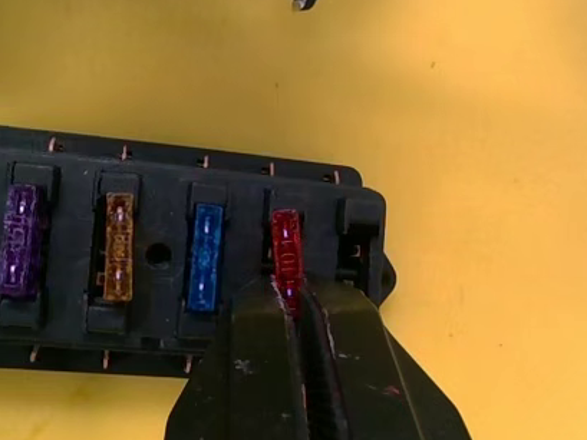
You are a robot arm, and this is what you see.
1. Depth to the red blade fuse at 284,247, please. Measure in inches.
4.2 inches, roughly.
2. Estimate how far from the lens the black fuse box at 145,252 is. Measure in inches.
Estimated at 4.3 inches.
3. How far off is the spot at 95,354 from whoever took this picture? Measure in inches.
4.5 inches.
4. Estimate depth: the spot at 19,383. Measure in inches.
The depth is 4.6 inches.
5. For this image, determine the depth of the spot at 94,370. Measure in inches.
4.5 inches.
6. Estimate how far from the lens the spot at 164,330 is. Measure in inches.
I'd say 4.2 inches.
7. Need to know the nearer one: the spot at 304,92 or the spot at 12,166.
The spot at 12,166 is nearer.
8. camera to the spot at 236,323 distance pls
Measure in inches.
The depth is 2.9 inches.
